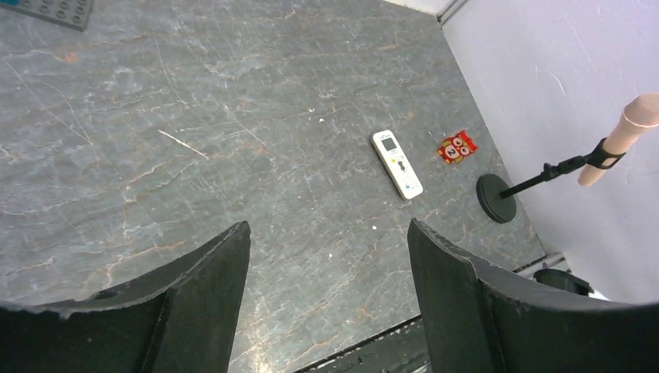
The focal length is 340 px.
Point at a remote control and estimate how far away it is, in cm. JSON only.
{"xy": [385, 143], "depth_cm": 61.1}
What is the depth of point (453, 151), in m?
0.684
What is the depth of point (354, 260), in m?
0.502
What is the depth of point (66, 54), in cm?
40.7
